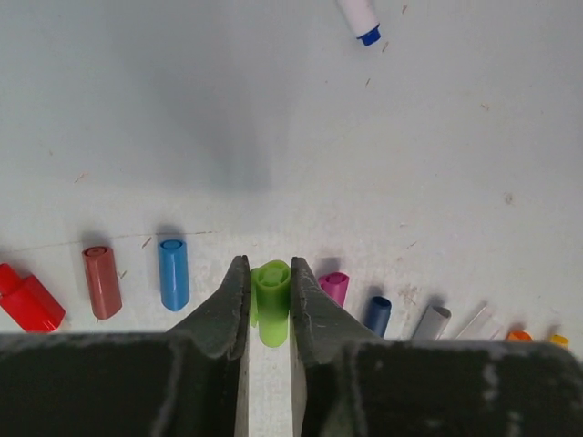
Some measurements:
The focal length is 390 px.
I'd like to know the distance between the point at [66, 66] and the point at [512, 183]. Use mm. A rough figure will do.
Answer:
205
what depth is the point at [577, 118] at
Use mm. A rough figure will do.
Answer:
192
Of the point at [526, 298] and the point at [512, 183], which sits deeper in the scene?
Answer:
point at [526, 298]
